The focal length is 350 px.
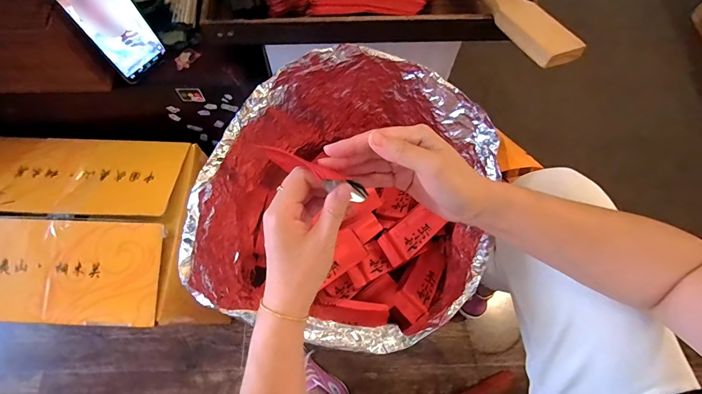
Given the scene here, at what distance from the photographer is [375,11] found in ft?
1.557

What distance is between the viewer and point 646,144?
100.7cm

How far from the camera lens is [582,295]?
354 millimetres

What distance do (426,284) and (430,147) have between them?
13.59 inches

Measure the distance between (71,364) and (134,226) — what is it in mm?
507

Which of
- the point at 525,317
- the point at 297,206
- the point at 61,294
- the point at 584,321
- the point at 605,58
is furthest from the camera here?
the point at 605,58

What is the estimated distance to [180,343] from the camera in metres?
0.775

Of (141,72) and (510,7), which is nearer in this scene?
(510,7)

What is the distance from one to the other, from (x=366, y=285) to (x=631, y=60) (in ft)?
3.438

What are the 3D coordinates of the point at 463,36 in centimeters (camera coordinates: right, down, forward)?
(15.6, -22.2, 48.3)

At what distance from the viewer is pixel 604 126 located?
1055 millimetres

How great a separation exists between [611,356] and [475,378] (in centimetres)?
45.2

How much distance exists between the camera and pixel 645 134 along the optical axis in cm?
100.3

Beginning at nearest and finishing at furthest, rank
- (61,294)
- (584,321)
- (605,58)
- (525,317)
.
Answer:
(584,321)
(525,317)
(61,294)
(605,58)

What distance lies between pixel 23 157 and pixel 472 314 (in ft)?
2.938

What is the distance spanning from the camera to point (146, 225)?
1.704ft

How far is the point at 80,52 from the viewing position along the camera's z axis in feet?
1.539

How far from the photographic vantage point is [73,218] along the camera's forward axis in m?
0.532

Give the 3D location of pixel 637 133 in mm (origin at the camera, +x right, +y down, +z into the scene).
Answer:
(832, -185, 1011)

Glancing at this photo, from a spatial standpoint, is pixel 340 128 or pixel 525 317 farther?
pixel 340 128

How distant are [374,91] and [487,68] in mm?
842

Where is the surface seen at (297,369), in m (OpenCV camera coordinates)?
(-0.046, 0.148, 0.298)

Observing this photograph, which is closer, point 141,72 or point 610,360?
point 610,360
